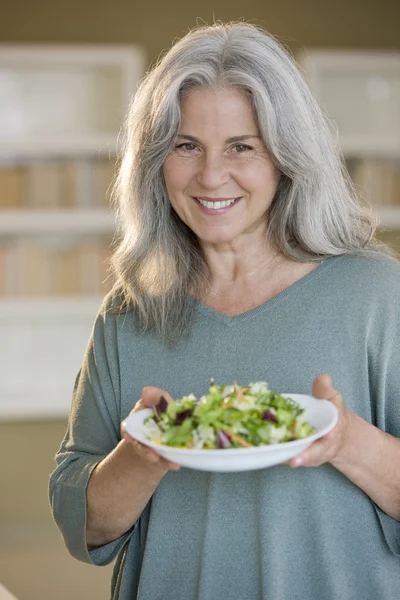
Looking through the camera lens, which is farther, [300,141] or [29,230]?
[29,230]

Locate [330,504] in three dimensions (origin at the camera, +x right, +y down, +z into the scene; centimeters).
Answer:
(22, 35, 166)

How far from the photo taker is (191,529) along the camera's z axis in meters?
1.71

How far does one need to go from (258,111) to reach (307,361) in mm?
443

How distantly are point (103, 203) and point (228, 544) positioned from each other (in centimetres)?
361

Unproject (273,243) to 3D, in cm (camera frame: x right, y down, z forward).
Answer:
(14, -11, 185)

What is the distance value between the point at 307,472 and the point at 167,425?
1.16 ft

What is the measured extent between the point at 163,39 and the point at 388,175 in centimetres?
139

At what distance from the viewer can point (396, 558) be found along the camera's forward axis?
5.48ft

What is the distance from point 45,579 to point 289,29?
119 inches

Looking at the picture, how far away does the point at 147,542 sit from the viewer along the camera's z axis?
5.66 ft

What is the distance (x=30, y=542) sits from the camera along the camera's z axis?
16.9 ft

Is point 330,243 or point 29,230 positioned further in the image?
point 29,230

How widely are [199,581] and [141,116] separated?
0.85 m

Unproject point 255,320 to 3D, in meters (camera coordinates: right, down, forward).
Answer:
(0.10, 0.04, 1.76)

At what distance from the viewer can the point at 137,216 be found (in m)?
1.90

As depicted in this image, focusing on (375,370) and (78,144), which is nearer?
(375,370)

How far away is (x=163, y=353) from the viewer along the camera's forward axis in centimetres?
181

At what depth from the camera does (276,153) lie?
1691 mm

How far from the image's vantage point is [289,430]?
1401 mm

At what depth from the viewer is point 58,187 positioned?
16.7 feet
